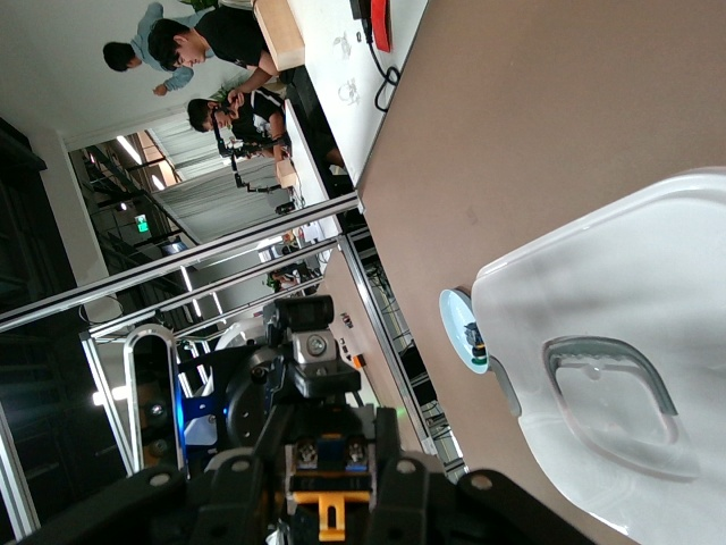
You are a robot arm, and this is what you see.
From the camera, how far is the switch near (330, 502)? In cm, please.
13.2cm.
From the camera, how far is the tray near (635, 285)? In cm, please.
23.3cm.
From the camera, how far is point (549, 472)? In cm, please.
41.7cm.
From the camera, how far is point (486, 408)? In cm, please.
99.6cm.
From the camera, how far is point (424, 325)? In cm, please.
122.9cm.
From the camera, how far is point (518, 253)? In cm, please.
33.3cm.
